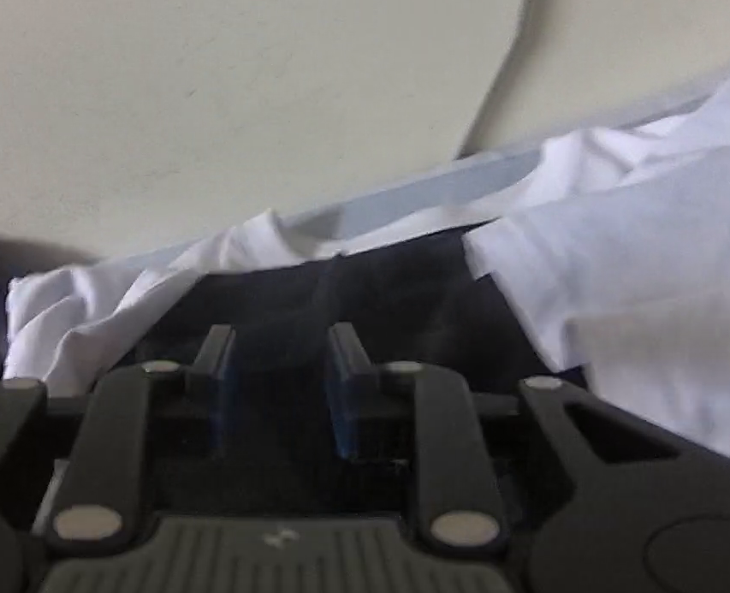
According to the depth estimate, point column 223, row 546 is 5.8 cm from the camera.
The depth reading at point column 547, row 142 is 34.3 cm.
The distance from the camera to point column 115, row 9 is 32.1 cm.
